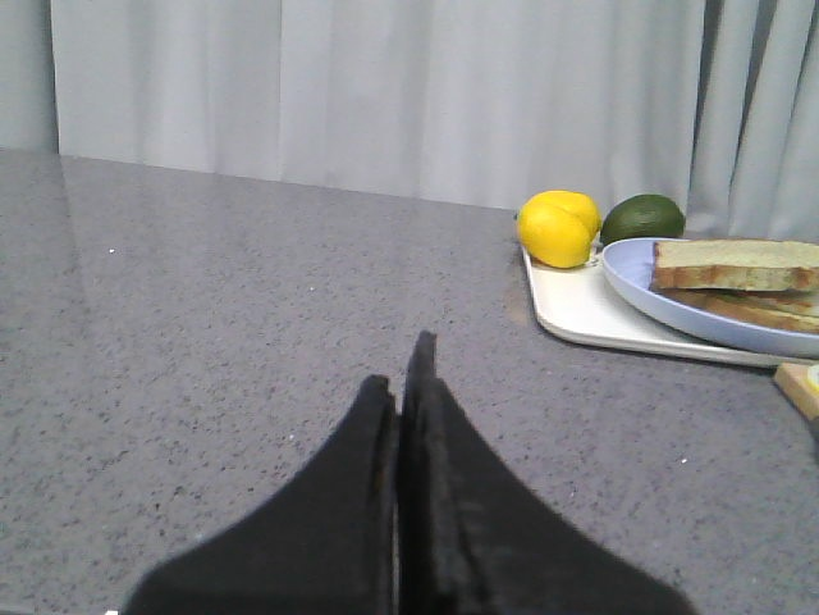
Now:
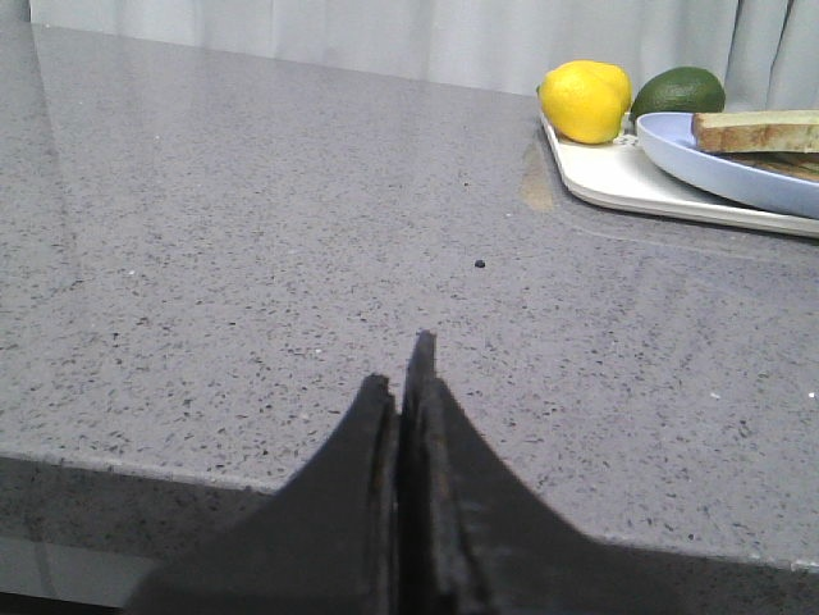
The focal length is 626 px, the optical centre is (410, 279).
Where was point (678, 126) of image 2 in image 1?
[642, 250]
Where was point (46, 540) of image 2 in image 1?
out of view
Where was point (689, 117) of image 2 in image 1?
[650, 243]
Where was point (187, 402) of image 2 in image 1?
hidden
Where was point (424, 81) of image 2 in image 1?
[416, 198]
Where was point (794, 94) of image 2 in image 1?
[752, 205]
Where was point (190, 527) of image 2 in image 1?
out of view
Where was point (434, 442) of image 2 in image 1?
on the gripper
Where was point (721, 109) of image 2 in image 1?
[680, 233]
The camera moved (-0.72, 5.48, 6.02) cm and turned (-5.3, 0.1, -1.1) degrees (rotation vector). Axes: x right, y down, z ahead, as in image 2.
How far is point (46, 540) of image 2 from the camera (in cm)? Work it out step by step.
In image 1: out of view, so can't triangulate
Depth ≈ 19.3 cm
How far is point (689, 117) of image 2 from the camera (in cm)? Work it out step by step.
In image 1: (650, 243)
Lens distortion: small
With the camera's turn undone = (650, 243) rotated by (5.3, -0.1, 1.1) degrees = (652, 189)
Shift in y = 189 − 117 = 72 px
Pixels from centre = 189 − 279 = -90 px
Depth = (focal length × move down − pixels from centre × move ahead) / shift = (626 × 5.48 − (-90) × 6.02) / 72 = (3430.48 − (-541.8)) / 72 = 3972.28 / 72 = 55.2 cm
